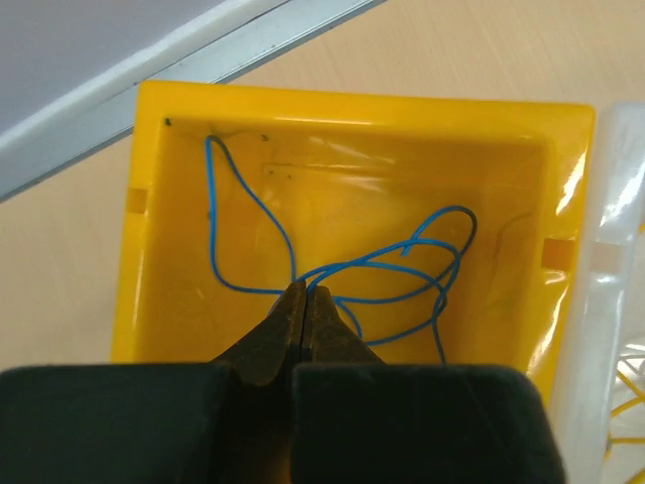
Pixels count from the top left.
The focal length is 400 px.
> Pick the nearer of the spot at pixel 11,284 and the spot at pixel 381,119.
spot at pixel 381,119
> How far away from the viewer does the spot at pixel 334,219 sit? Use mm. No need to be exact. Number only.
178
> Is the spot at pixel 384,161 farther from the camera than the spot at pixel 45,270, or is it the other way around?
spot at pixel 45,270
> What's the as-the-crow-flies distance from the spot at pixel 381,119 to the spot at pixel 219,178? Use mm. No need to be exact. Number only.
71
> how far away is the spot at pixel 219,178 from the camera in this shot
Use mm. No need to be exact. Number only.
149
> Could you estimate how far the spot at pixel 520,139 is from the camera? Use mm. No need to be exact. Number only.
96
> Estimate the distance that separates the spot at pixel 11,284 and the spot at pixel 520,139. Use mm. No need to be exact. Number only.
267
